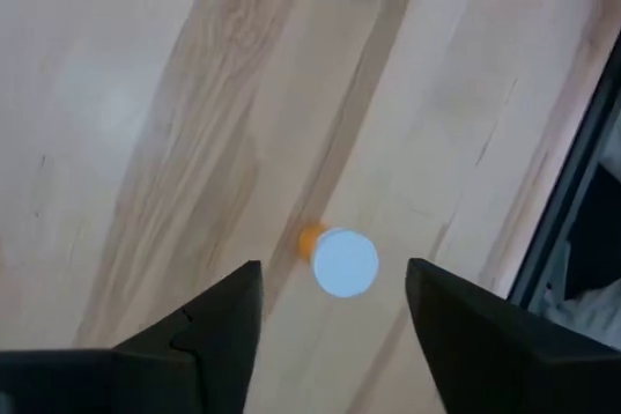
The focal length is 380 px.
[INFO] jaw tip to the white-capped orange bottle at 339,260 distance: 39 mm
